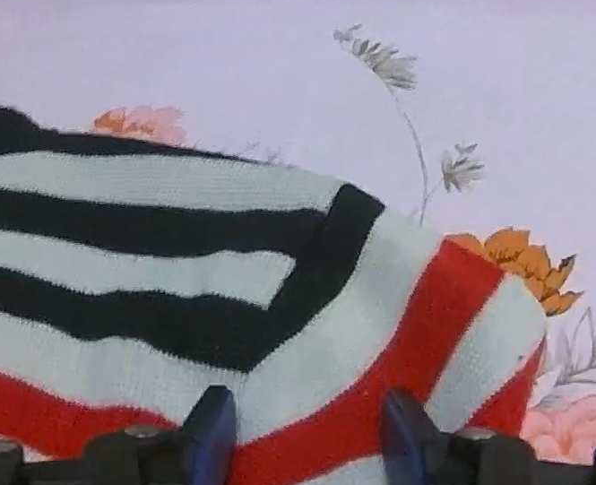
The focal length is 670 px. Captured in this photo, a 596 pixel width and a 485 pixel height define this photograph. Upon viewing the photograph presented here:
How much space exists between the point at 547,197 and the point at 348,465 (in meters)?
0.15

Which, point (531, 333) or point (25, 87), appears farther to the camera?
point (25, 87)

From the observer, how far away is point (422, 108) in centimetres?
29.3

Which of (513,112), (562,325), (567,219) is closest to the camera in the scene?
(562,325)

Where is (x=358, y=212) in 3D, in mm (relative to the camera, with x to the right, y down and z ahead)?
(18, -9, 196)

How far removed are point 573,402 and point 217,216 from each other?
12.4 centimetres

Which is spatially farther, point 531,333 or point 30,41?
point 30,41

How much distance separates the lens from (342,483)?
136 mm

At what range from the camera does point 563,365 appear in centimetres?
19.6

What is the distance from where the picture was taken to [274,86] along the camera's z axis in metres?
0.32

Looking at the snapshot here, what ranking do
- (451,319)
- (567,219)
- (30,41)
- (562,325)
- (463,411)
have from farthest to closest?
(30,41), (567,219), (562,325), (451,319), (463,411)

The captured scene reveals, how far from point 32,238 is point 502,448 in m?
0.17

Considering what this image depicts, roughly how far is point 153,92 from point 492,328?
0.743 ft

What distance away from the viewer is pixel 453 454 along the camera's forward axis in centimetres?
9.9

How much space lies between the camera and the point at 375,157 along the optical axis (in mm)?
274

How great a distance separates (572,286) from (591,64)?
0.484 feet

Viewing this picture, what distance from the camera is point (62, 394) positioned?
15.7 cm

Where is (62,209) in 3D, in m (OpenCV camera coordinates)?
(-0.080, -0.011, 0.217)

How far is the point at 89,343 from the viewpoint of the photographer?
176 millimetres

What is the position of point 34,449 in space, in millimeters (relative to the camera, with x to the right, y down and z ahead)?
(-63, 49, 144)

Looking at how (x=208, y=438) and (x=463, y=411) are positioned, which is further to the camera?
(x=463, y=411)

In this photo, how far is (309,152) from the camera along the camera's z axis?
279 mm
